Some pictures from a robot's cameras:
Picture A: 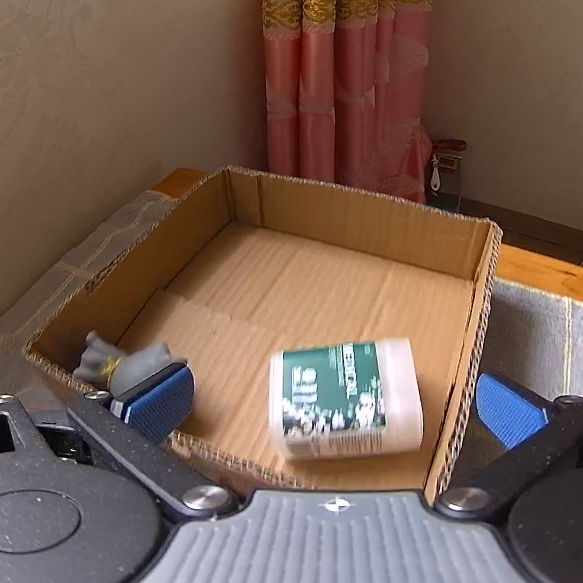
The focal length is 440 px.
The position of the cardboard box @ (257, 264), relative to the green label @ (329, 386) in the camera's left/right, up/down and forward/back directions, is 0.064 m left, 0.068 m up and 0.142 m forward.
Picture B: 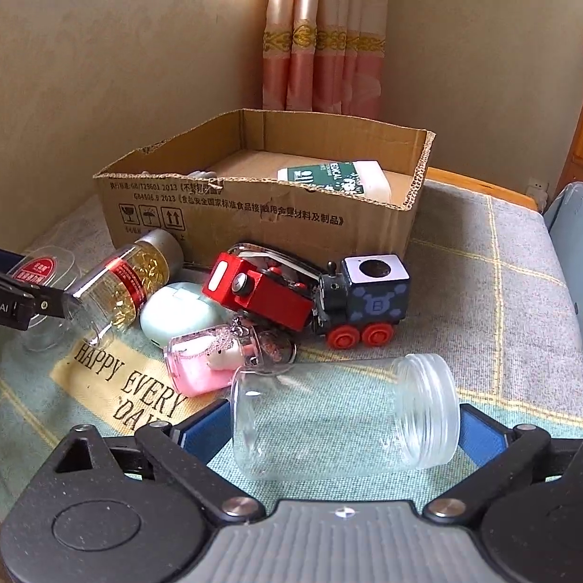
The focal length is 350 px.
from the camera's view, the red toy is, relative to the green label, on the left.
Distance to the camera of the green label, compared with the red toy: farther.
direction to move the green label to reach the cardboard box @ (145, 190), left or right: left
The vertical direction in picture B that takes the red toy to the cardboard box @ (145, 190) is up.
